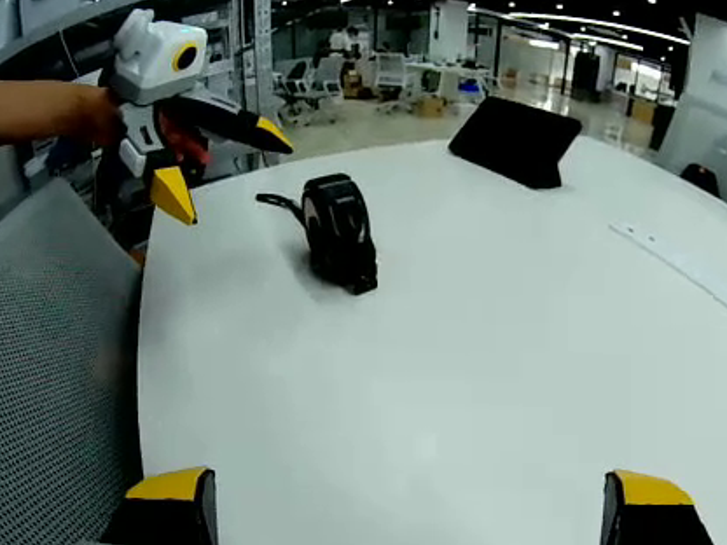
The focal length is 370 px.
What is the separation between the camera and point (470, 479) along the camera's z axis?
17.9 centimetres

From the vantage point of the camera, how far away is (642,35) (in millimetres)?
3522

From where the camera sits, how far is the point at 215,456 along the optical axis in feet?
0.648

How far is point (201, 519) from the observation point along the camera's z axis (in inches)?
3.04

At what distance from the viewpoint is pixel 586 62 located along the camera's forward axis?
13.662 feet

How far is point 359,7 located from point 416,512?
251.32 inches

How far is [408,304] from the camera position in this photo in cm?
30.9

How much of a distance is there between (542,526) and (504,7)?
650.7 cm

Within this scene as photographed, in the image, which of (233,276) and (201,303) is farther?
(233,276)

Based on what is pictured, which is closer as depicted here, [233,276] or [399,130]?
[233,276]

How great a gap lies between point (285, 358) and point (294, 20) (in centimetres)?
614.4

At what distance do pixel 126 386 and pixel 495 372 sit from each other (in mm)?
314

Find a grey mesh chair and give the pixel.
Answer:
(4,374)

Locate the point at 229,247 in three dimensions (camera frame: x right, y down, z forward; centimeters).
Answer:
(-15.5, -3.0, 40.9)

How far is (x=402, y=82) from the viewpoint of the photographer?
162.39 inches

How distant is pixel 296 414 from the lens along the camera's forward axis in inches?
8.83

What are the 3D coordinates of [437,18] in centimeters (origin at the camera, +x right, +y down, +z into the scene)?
(98.6, -389.3, 458.8)

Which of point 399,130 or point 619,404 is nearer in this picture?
point 619,404
